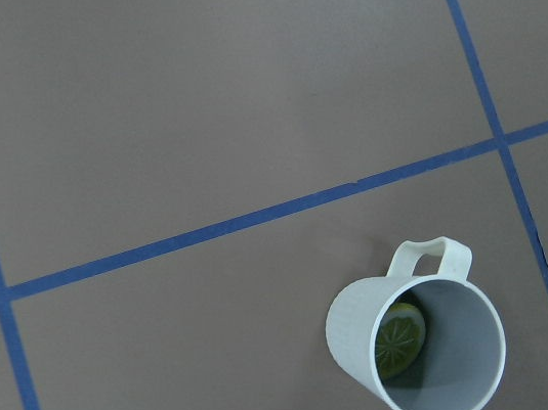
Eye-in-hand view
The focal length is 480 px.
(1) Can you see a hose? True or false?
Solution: False
